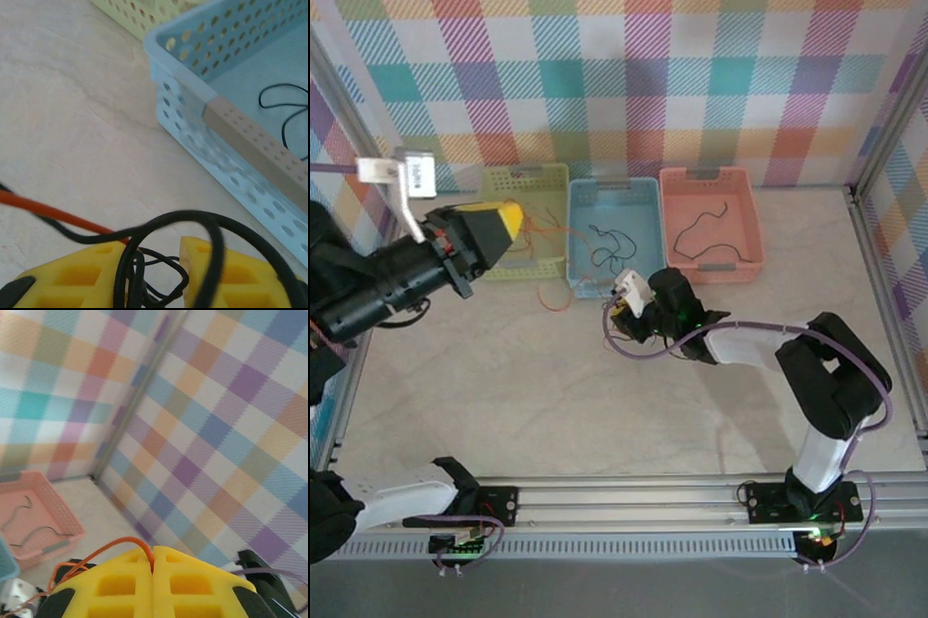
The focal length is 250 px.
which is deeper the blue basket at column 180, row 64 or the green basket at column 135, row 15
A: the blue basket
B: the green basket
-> B: the green basket
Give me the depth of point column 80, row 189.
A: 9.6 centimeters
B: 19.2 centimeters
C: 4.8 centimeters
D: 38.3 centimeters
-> B: 19.2 centimeters
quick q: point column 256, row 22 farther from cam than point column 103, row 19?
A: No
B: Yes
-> A: No
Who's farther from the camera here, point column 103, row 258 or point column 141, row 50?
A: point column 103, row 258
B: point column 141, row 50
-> B: point column 141, row 50
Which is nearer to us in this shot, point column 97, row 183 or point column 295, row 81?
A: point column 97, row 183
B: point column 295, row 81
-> A: point column 97, row 183
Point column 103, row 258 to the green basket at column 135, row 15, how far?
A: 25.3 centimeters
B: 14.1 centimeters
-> A: 25.3 centimeters
